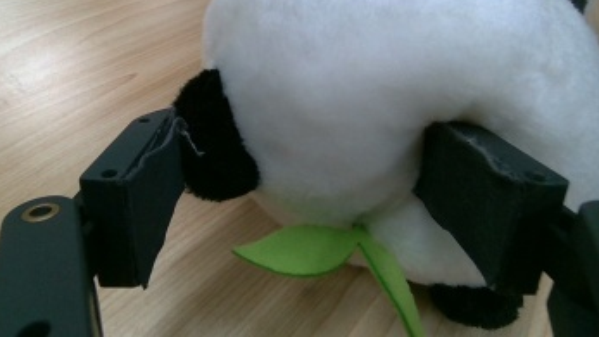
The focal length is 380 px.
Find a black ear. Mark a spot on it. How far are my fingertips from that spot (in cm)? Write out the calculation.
Where the fingertips would meet: pixel (294, 154), depth ~ 11.4 cm
Black ear: pixel (218, 163), depth ~ 10.3 cm
Ahead = object depth - fingertip depth = 10.3 - 11.4 = -1.1 cm
Right of the fingertips ~ -2.2 cm
Down from the fingertips ~ 0.2 cm
Total distance = sqrt(ahead**2 + right**2 + down**2) = sqrt((-1.1)**2 + (-2.2)**2 + 0.2**2) = 2.5 cm
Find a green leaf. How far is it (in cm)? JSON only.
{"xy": [304, 251], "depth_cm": 11.3}
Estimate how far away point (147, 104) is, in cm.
19.9
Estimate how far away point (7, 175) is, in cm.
15.8
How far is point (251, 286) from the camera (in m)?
0.139
